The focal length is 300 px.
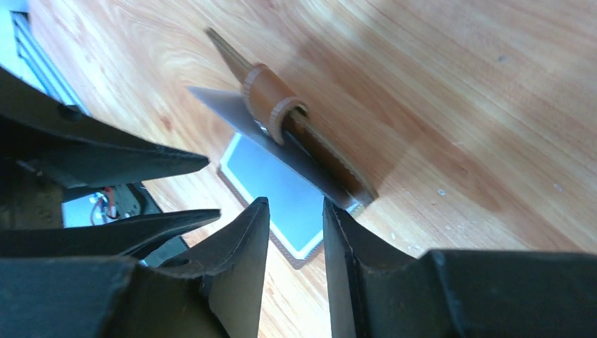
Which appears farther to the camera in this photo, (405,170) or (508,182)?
(405,170)

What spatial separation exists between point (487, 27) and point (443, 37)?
0.02 m

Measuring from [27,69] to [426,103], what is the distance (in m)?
0.66

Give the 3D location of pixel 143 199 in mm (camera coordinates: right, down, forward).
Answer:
(-189, 40, 373)

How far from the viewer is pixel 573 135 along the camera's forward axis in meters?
0.11

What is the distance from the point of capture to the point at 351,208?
18.5 cm

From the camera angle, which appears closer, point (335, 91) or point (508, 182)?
point (508, 182)

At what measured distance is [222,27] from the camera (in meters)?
0.21

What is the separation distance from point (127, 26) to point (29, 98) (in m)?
0.22

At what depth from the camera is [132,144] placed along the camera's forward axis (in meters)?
0.14

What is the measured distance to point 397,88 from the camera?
14.9 centimetres

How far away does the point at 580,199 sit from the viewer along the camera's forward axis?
118 mm

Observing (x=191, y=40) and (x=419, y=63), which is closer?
(x=419, y=63)

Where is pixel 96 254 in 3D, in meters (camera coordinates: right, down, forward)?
(-0.075, 0.033, 0.113)

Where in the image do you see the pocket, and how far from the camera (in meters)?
(278,193), 0.222 meters

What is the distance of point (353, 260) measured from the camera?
2.84 inches

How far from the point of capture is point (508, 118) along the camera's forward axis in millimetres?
125

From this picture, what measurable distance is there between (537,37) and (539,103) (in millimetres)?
25
